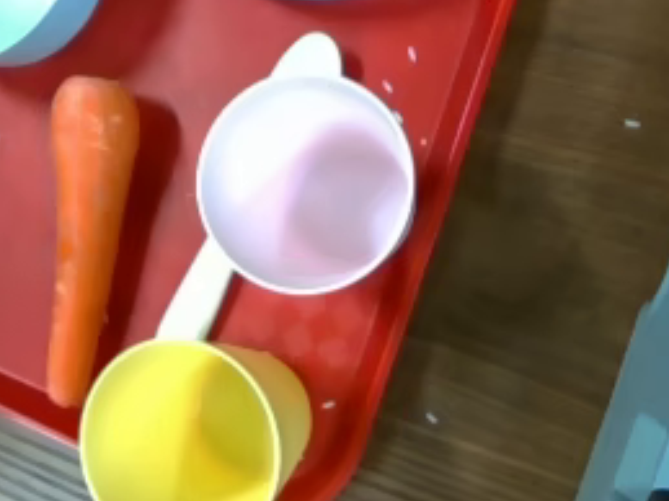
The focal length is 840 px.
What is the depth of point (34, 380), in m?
0.41
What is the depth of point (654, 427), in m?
0.25
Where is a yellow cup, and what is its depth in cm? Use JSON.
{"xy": [195, 427], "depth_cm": 35.5}
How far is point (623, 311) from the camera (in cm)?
33.1
